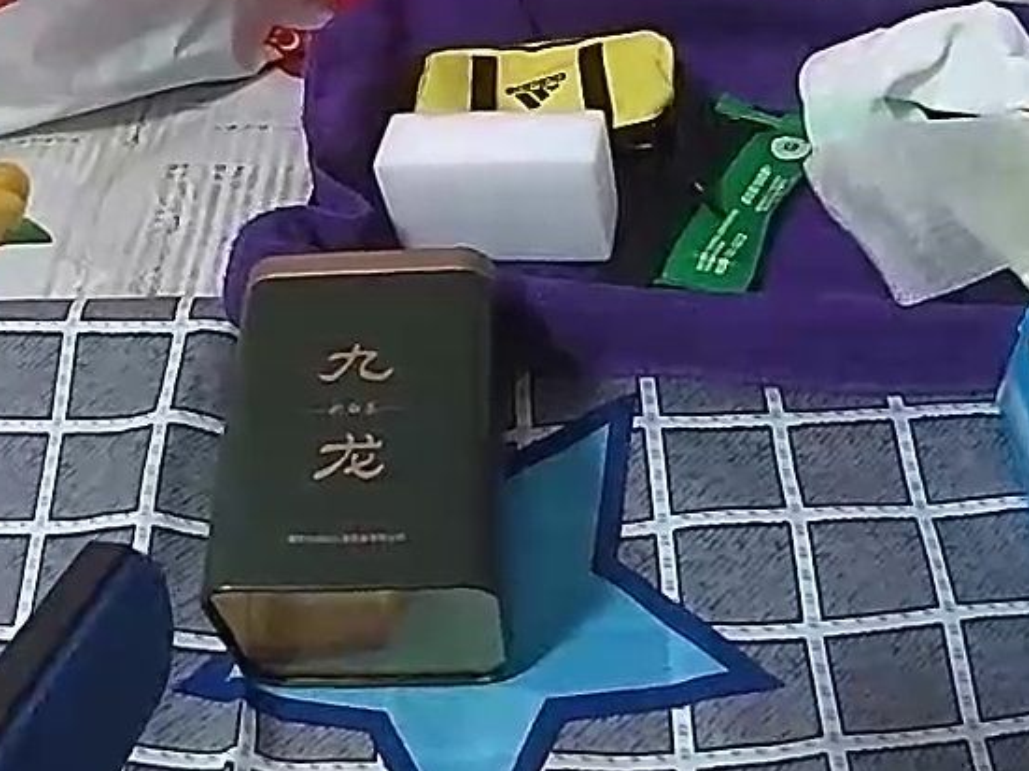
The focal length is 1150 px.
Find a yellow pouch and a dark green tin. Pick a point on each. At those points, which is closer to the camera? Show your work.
Yellow pouch: pixel (546, 77), depth ≈ 48.4 cm
Dark green tin: pixel (365, 465), depth ≈ 29.9 cm
Comparison: 29.9 < 48.4
Closer: dark green tin
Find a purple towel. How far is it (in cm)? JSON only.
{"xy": [822, 335], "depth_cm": 37.8}
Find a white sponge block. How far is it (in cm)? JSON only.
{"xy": [499, 189], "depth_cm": 40.5}
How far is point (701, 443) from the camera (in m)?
0.376
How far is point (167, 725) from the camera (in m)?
0.298
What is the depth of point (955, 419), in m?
0.386
